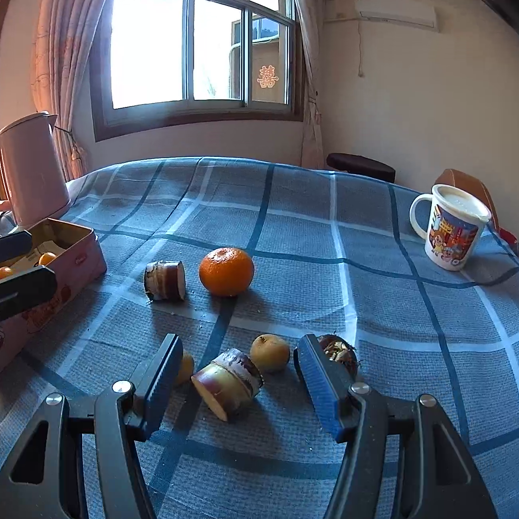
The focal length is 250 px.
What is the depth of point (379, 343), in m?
0.170
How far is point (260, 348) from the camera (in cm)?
15.2
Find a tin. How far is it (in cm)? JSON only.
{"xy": [77, 260], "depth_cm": 20.9}
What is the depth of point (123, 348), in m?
0.169
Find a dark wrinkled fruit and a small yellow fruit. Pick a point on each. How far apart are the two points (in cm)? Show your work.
Dark wrinkled fruit: at (338, 353), depth ≈ 13.7 cm
Small yellow fruit: at (270, 352), depth ≈ 14.8 cm
Gap in the image plane ≈ 4.1 cm
Depth gap = 14.8 - 13.7 = 1.1 cm
Straight-line distance = √(gap in the image plane² + depth gap²) = √(4.1² + 1.1²) = 4.2 cm
